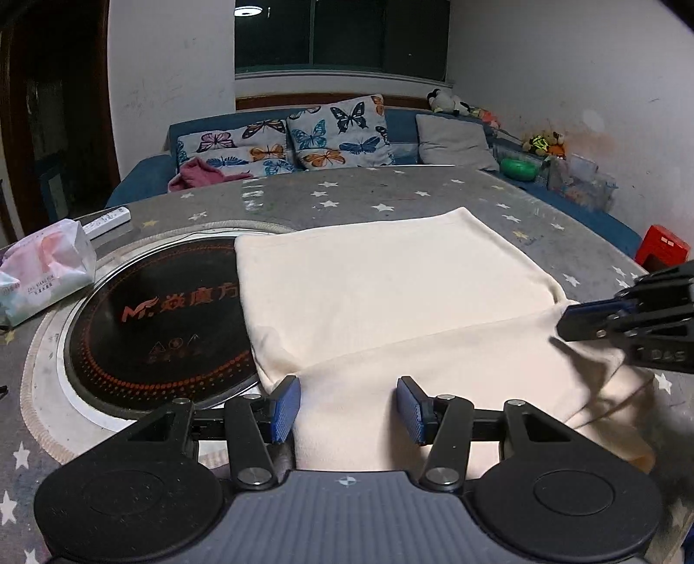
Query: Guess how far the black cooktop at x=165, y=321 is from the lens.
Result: 22.8 centimeters.
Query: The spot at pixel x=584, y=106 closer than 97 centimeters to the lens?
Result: No.
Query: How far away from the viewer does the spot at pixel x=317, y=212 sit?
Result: 38.8 centimeters.
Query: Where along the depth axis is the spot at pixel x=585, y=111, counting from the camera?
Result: 141.2 centimeters.
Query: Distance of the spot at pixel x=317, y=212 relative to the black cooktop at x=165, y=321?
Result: 23.2 centimeters.
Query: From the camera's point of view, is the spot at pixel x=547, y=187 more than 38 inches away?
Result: Yes.
